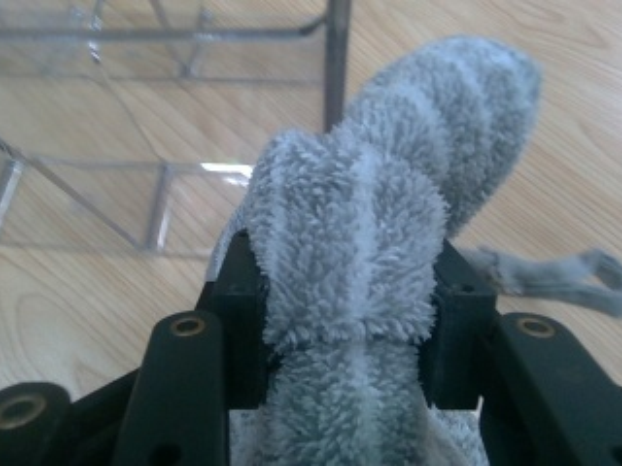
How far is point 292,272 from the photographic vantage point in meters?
0.08

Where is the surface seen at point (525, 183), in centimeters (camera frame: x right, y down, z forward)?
(9.5, -2.2, 19.0)

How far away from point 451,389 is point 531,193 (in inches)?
5.49

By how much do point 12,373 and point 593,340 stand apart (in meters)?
0.23

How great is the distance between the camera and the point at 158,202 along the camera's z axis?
7.59 inches

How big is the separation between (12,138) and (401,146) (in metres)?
0.21

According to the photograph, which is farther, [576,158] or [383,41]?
[383,41]

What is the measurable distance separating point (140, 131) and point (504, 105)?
0.567ft

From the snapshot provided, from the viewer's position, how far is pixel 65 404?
56 millimetres

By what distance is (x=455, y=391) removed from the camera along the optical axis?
0.08 metres

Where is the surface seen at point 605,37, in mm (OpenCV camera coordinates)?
(150, -100, 219)

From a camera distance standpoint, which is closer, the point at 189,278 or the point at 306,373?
the point at 306,373

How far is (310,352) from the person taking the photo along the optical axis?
0.249 feet

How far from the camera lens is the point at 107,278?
0.591ft

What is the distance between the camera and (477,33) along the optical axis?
0.22m

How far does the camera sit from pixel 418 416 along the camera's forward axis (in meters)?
0.08

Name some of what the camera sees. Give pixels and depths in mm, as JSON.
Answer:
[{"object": "towel", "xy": [391, 175], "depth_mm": 84}, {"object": "rack", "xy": [80, 195], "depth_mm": 196}]

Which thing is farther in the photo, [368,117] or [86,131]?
[86,131]
